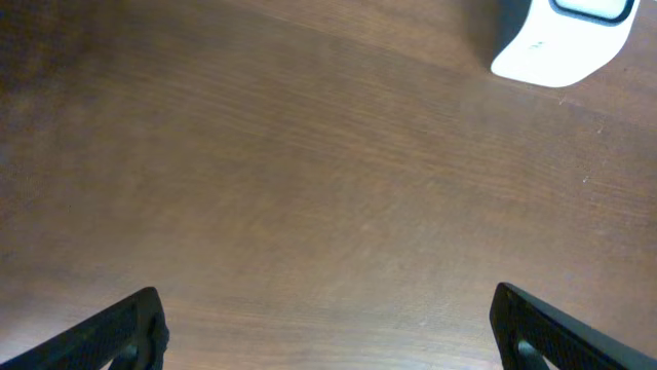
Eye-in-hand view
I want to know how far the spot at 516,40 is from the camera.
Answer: Roughly 0.267 m from the viewpoint.
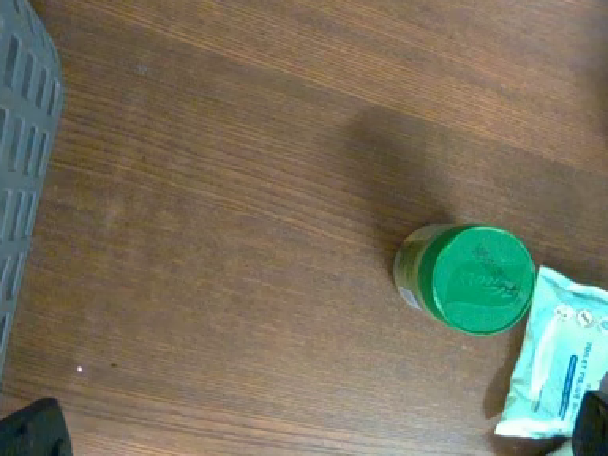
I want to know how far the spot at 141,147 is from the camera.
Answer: Roughly 0.361 m from the viewpoint.
